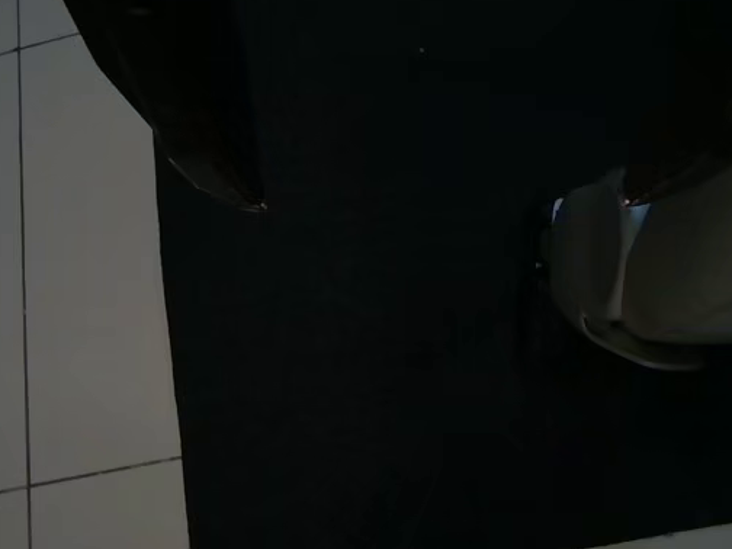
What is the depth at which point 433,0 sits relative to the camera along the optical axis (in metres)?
0.56

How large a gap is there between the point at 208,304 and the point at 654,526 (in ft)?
1.36

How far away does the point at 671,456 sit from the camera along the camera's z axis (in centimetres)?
43.5

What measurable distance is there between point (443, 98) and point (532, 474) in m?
0.34

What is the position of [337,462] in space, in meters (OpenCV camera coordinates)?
(-0.023, 0.156, 0.481)

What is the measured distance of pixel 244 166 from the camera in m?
0.09

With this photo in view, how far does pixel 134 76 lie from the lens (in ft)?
0.23

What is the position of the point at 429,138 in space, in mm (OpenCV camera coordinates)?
(58, -125, 526)

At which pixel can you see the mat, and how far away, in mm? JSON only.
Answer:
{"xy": [411, 388], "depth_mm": 482}

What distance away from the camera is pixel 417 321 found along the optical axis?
49.3 centimetres

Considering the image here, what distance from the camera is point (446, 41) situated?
544mm

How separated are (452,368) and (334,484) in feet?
0.45

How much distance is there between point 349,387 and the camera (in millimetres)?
492

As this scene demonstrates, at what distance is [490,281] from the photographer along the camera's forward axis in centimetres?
48.9

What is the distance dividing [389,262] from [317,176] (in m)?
0.11
